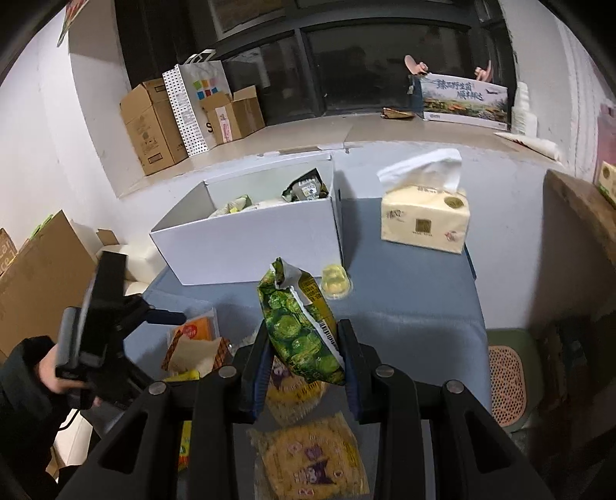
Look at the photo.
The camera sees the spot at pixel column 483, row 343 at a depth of 8 inches.
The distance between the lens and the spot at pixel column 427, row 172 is 11 inches.
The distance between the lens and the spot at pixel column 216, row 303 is 13 inches.
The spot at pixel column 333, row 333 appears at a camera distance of 4 inches.
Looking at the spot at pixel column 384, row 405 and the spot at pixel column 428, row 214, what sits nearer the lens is the spot at pixel column 384, row 405.
